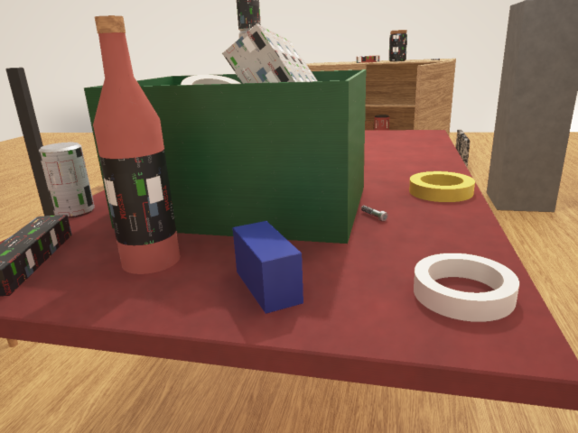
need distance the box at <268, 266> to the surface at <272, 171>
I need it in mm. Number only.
196
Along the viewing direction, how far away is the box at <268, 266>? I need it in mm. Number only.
439
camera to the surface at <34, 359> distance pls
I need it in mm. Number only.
1465
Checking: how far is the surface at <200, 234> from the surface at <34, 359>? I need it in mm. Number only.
1171
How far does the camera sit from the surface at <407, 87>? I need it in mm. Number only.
2075
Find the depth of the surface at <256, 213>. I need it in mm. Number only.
629
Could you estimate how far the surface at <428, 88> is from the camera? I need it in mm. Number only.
1537
